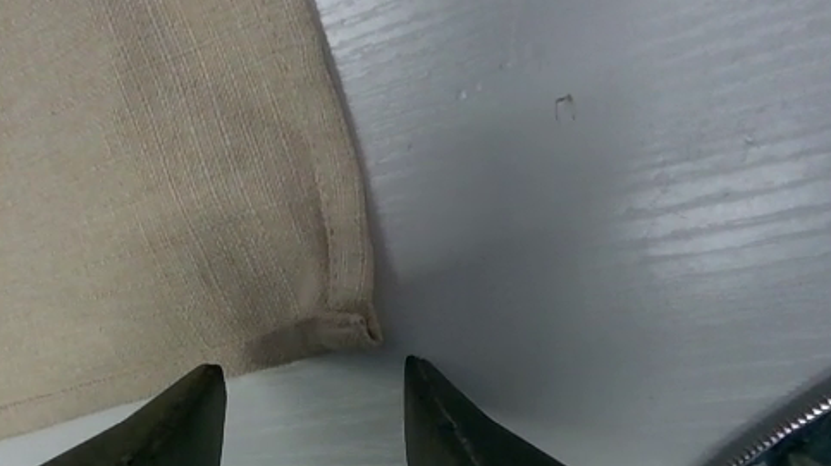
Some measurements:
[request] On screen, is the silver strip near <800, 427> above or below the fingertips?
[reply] Below
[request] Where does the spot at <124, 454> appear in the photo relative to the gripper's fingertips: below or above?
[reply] Below
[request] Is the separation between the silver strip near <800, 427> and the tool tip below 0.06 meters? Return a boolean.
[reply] False
